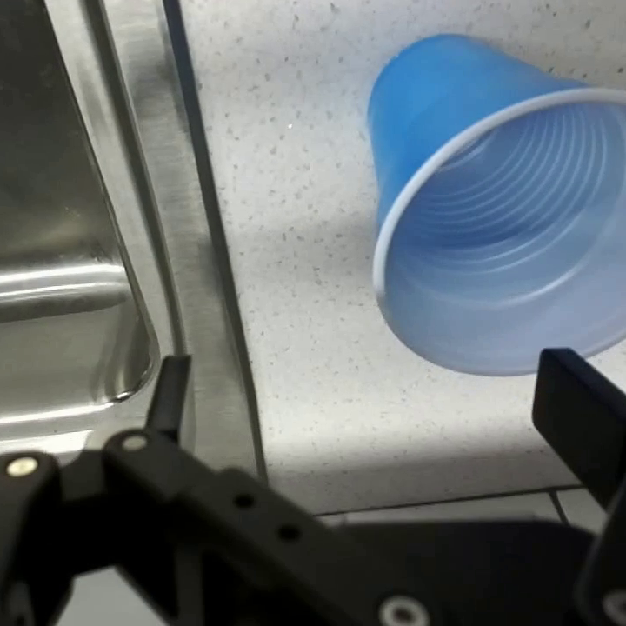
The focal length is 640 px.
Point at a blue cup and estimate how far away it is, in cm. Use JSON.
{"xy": [589, 214], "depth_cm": 21.7}
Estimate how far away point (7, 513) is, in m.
0.097
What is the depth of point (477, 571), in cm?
8.7
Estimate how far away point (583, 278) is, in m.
0.216
